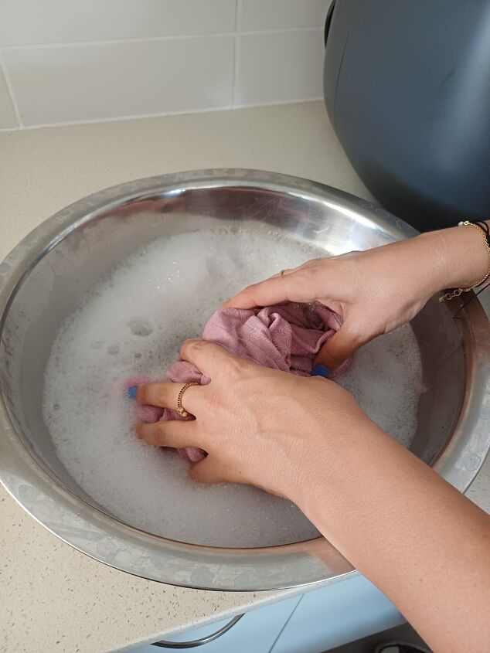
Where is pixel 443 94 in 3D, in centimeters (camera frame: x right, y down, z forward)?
(18, -21, 50)

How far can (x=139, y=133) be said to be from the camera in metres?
0.78

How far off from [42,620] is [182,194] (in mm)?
440

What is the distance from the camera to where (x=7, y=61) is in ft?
2.27

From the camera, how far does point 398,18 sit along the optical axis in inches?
20.5

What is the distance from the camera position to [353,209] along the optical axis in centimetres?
64

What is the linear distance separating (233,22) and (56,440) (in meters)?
0.57

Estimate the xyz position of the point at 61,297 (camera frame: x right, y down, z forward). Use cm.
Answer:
(-19, -3, 59)

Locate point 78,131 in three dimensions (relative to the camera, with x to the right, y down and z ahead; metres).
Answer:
(-0.23, -0.27, 0.77)

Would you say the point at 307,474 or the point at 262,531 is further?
the point at 262,531

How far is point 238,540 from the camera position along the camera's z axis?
0.46m

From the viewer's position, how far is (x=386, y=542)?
320mm

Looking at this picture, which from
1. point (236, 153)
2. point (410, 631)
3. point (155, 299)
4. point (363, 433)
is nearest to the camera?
point (363, 433)

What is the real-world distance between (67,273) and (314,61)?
49 centimetres

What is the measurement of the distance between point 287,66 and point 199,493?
62 cm

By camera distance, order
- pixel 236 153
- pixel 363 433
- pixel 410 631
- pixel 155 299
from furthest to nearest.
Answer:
pixel 410 631 → pixel 236 153 → pixel 155 299 → pixel 363 433

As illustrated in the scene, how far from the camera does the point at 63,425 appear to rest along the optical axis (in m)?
0.52

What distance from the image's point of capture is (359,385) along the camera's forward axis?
23.1 inches

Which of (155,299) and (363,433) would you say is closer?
(363,433)

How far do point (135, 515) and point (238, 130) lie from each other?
558 mm

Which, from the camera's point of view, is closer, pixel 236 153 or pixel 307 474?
pixel 307 474

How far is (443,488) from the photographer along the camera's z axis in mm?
331

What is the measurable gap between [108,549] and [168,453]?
0.14m
